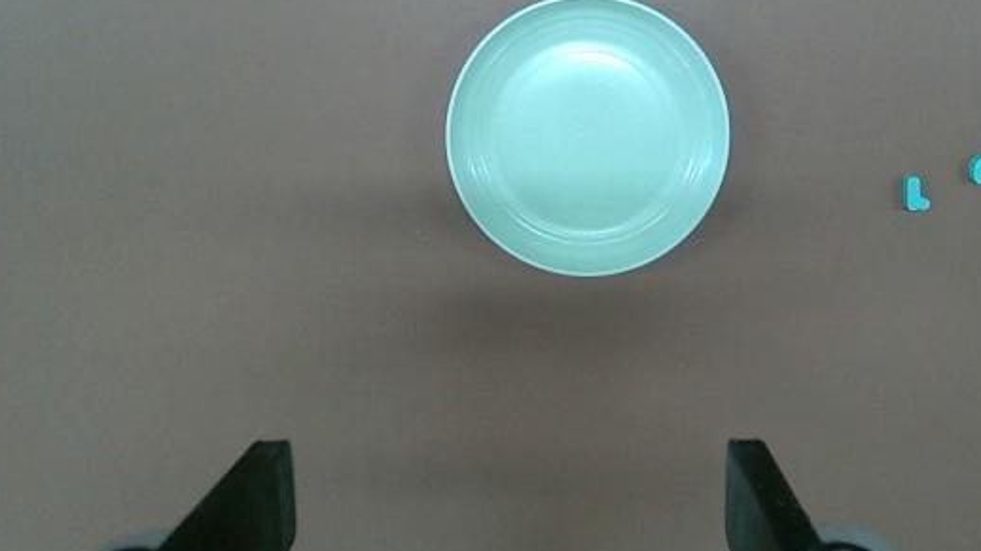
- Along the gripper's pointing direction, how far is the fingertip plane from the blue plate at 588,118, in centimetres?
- 37.3 cm
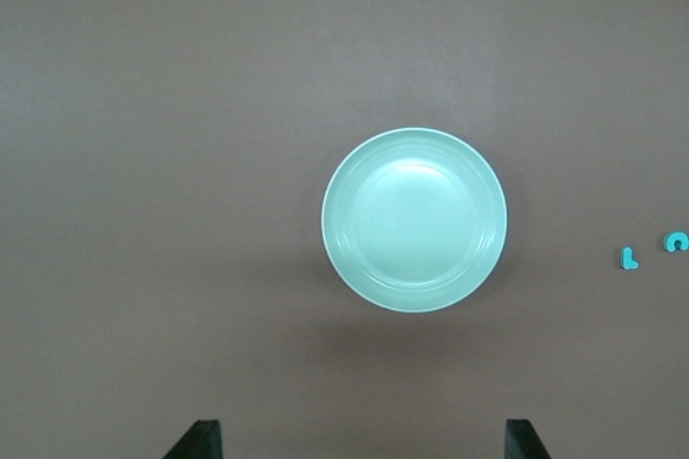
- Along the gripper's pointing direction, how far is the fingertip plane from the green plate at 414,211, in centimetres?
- 37.3 cm
